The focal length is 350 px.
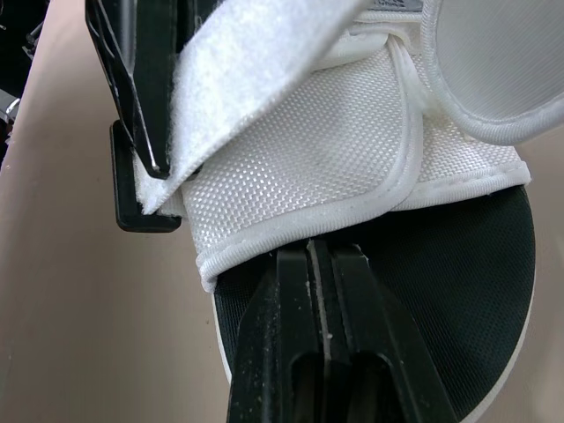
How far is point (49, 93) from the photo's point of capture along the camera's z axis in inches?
9.28

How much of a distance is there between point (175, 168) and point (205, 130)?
13mm

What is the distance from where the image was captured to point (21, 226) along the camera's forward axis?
0.562 feet

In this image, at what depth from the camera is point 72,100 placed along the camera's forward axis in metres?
0.227

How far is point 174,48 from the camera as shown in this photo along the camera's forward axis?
0.233 feet

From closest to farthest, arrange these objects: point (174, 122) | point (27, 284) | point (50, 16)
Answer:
point (174, 122) < point (27, 284) < point (50, 16)

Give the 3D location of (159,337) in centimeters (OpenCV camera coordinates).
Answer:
(-4.4, 4.8, 12.7)

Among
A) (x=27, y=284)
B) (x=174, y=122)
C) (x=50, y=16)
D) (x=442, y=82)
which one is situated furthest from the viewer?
(x=50, y=16)

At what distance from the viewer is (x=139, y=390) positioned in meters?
0.118

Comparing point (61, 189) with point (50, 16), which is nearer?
point (61, 189)

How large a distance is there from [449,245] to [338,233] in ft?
0.118

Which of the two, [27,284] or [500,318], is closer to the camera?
[500,318]

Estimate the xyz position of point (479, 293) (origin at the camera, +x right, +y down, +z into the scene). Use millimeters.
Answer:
(57, 24, 95)

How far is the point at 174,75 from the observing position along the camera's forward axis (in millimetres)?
72

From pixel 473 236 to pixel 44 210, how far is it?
0.637 feet

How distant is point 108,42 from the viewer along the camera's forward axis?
2.94 inches

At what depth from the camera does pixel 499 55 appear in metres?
0.078

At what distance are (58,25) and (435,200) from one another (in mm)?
326

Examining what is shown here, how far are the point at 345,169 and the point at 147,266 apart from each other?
0.098 m

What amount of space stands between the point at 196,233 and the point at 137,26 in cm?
4.9

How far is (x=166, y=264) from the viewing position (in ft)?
0.473

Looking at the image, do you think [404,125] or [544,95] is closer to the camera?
[544,95]

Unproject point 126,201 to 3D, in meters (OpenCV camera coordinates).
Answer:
(-0.041, -0.002, 0.092)
